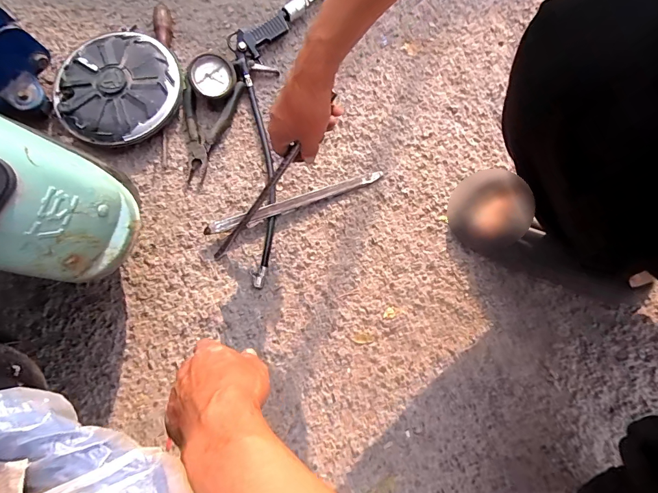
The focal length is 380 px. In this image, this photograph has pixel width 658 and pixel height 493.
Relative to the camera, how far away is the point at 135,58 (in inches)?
23.68

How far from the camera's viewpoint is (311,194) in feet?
1.971

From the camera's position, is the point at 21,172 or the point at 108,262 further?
the point at 108,262

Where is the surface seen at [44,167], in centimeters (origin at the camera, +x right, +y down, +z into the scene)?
(-21.7, -6.1, 28.9)

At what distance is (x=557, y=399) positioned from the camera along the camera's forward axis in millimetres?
548

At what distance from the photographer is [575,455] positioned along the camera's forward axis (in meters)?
0.532

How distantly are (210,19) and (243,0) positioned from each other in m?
0.071

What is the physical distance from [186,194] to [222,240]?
3.82 inches

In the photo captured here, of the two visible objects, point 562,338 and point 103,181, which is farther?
point 562,338

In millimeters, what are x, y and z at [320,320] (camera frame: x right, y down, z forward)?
(-12, 112, 575)

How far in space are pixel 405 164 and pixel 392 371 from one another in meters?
0.328

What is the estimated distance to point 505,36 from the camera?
669mm

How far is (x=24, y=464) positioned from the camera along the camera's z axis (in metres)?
0.191

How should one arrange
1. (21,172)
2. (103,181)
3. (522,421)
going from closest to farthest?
1. (21,172)
2. (103,181)
3. (522,421)

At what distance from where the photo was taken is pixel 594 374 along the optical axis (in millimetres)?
553

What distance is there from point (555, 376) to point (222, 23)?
0.792 metres

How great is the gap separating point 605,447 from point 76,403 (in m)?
0.753

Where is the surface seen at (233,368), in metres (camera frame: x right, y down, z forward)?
(-0.077, 0.098, 0.303)

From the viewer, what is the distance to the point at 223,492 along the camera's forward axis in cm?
20.4

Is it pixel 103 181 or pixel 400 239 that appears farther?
pixel 400 239

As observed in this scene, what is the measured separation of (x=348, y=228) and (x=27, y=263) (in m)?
0.410

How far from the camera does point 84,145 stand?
62.0 centimetres

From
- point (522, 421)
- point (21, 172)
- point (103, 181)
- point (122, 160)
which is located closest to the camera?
point (21, 172)
